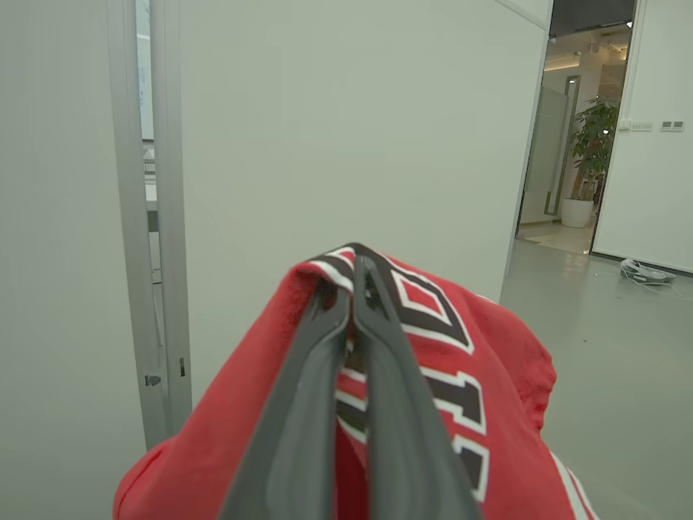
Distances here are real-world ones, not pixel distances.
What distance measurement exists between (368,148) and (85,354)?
0.614m

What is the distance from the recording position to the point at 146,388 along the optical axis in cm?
56.4

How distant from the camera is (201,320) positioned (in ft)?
1.950

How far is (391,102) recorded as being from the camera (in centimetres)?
74.7

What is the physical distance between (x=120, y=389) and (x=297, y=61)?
612 millimetres

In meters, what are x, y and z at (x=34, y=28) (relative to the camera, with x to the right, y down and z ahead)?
(-0.376, -0.279, 0.387)

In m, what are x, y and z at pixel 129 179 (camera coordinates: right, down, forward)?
(-0.312, -0.116, 0.491)

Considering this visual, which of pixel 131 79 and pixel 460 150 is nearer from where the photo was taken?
pixel 131 79

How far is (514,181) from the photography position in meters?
1.140

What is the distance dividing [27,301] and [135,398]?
21.7 cm

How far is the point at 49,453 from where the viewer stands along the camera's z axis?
49.4 cm

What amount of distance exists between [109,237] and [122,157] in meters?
0.115

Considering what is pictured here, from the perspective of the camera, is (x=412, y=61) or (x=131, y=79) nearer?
(x=131, y=79)

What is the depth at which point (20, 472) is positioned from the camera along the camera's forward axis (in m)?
0.475

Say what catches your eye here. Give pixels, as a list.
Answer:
- potted plant [587, 144]
- garment [455, 361]

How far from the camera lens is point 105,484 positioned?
0.555 m

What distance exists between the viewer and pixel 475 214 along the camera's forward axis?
1046 millimetres

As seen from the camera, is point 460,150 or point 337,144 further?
point 460,150
